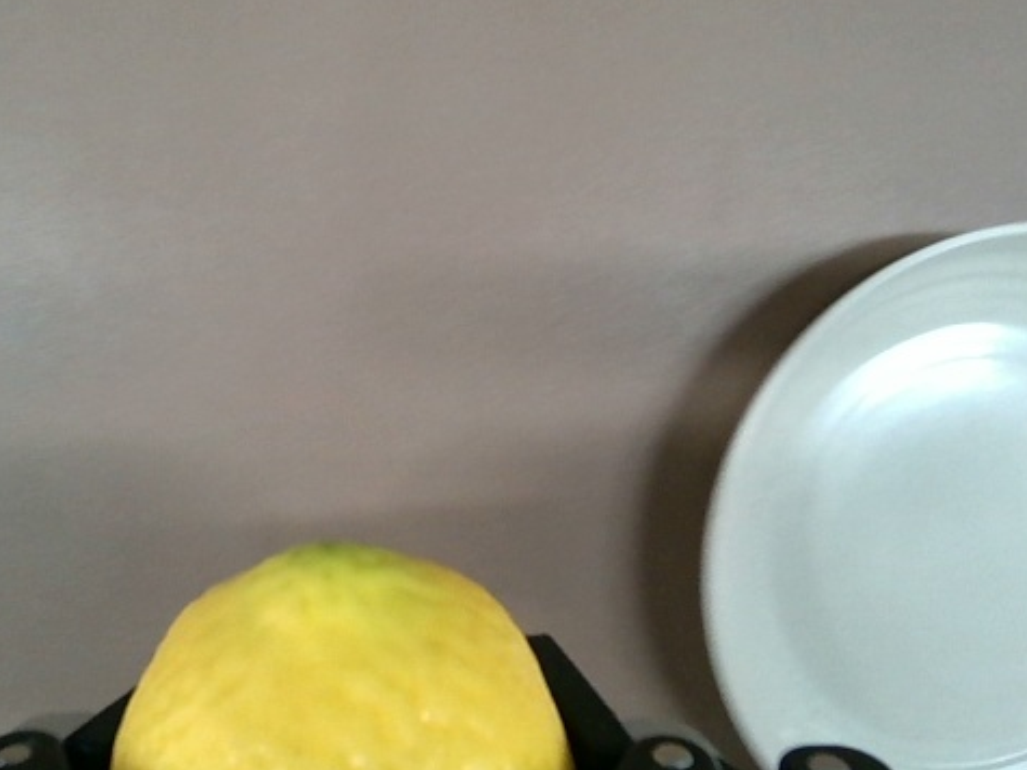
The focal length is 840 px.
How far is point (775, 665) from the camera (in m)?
0.250
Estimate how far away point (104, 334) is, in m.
0.241
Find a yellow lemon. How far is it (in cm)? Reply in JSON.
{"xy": [342, 714], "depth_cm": 10.1}
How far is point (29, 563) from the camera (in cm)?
24.5
